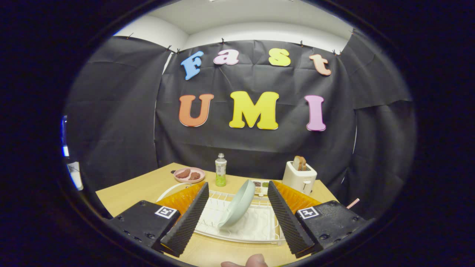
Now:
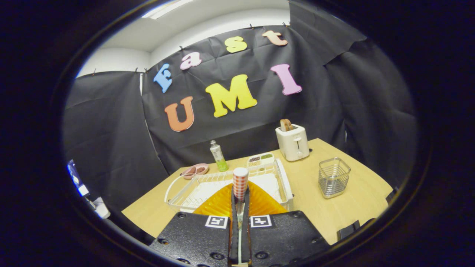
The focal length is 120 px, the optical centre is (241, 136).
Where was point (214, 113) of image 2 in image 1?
[230, 122]
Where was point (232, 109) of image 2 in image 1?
[250, 124]
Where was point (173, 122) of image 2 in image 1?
[184, 114]
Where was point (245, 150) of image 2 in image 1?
[247, 169]
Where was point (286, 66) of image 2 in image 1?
[321, 99]
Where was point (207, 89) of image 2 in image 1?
[233, 94]
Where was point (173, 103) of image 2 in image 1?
[191, 94]
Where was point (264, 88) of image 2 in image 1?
[290, 115]
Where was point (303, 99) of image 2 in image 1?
[321, 138]
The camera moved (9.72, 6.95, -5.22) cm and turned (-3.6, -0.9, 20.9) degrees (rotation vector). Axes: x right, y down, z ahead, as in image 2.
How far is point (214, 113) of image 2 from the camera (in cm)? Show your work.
Same point in image 1: (230, 122)
Lens distortion: small
With the camera's turn undone = (230, 122) rotated by (3.6, 0.9, -20.9) degrees = (226, 119)
Disparity in x = 226 - 214 = 12 px
Pixels from centre = 226 - 241 = -15 px
Depth = (focal length * move right - pixels from centre * move ahead) / disparity = (120 * 9.72 - (-15) * (-5.22)) / 12 = (1166.4 - 78.3) / 12 = 1088.1 / 12 = 90.7 cm
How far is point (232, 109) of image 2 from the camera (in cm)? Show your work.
Same point in image 1: (250, 124)
Lens distortion: too large to triangulate
Estimated depth ≈ 88.0 cm
